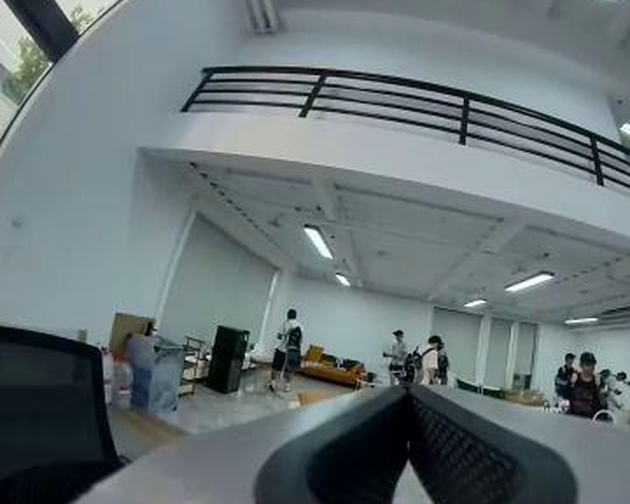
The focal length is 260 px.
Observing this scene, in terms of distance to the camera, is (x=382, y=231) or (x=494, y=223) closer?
(x=494, y=223)

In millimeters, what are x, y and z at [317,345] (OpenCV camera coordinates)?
(0, 2264, 6326)

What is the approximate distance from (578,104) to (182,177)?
4.897 metres

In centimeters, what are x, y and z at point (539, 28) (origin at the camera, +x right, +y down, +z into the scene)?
(236.6, -272.7, 176.3)

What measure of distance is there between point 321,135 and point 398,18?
2.237 m

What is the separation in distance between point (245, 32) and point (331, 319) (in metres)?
5.864

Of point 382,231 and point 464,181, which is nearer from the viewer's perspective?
point 464,181

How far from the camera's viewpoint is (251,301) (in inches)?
216.02

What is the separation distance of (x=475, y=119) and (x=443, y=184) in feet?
3.250

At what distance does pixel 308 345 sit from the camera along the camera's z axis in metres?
6.385

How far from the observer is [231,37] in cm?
314.7

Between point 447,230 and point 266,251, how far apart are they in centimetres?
365.3

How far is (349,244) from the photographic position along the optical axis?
13.717 feet

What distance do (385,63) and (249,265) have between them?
161.08 inches

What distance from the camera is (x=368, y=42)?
2.712m

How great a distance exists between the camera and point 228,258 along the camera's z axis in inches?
181.61

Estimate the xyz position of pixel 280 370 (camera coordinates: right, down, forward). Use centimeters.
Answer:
(-68.7, 211.5, 470.0)

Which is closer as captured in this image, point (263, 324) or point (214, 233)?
point (214, 233)

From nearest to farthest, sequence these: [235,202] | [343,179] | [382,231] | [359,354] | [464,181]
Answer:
[464,181], [343,179], [382,231], [235,202], [359,354]

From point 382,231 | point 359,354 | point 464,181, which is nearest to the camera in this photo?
point 464,181

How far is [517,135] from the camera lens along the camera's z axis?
6.046 feet

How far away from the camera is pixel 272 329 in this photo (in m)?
6.148

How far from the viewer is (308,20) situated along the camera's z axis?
3007mm
